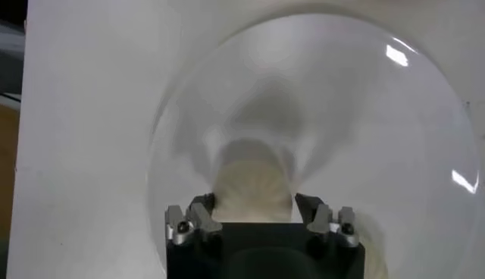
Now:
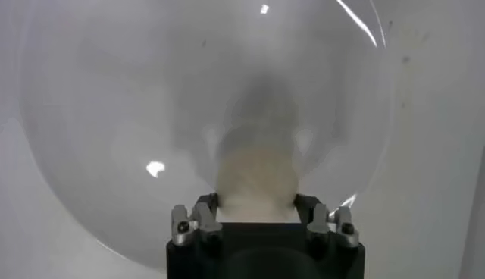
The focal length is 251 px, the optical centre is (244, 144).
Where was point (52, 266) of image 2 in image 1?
out of view
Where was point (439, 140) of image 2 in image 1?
out of view
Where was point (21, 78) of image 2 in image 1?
[140, 172]
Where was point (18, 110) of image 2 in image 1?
[136, 198]
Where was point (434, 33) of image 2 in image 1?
out of view
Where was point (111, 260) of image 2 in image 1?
out of view
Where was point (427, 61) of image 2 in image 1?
out of view
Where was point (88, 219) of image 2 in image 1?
out of view
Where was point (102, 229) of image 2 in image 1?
out of view
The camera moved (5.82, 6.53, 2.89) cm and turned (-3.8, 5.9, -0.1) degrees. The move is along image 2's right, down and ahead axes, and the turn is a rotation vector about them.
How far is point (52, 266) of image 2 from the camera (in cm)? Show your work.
Same point in image 1: out of view, so can't triangulate
Estimated depth: about 22.6 cm
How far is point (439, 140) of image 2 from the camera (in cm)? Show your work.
Same point in image 1: out of view, so can't triangulate
Estimated depth: about 27.2 cm
